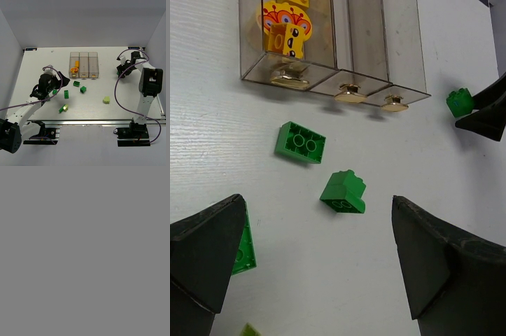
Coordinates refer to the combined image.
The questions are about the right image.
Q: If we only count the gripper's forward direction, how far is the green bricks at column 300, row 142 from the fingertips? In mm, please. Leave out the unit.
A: 128
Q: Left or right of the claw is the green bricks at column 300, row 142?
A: left
